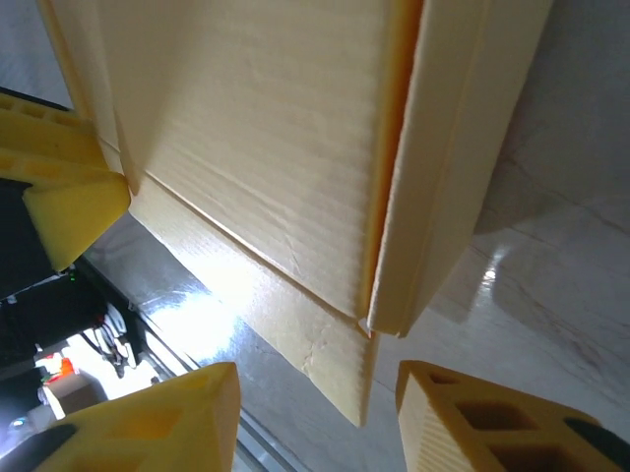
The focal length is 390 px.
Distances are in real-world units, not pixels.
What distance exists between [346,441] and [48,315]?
1.091ft

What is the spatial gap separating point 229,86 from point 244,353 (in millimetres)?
166

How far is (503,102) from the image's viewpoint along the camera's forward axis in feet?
0.239

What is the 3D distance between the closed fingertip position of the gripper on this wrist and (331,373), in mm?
9

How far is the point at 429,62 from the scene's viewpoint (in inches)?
2.08

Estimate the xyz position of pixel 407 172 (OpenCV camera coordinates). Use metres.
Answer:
(0.015, -0.010, 0.062)

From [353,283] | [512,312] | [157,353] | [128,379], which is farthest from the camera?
[128,379]

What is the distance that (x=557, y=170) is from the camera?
0.270 ft

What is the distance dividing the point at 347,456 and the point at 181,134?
15.6 cm

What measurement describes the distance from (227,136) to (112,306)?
0.324 m

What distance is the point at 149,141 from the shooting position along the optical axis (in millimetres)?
126

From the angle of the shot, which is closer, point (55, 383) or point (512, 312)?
point (512, 312)

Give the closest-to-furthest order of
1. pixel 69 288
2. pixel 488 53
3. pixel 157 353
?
1. pixel 488 53
2. pixel 157 353
3. pixel 69 288

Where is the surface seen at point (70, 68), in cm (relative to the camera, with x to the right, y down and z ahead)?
(-9.4, -6.6, 15.0)

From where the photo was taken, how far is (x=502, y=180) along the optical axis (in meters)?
0.091

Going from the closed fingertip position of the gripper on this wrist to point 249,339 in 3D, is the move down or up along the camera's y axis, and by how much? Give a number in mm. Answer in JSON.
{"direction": "down", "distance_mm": 19}

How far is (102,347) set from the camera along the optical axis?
422 millimetres

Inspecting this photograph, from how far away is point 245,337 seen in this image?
0.684ft

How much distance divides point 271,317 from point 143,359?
0.313m

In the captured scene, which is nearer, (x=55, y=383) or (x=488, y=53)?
(x=488, y=53)

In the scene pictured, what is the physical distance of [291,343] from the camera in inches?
4.37

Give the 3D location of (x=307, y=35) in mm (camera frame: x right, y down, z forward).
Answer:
(0, -33, 62)

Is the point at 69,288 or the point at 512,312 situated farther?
the point at 69,288

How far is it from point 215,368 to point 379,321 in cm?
3.8

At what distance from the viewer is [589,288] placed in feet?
0.280

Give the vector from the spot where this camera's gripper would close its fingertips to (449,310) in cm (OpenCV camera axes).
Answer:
(3.9, -1.4, 2.0)

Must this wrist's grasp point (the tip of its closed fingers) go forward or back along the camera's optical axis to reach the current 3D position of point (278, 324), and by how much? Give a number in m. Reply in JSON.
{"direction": "forward", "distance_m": 0.019}
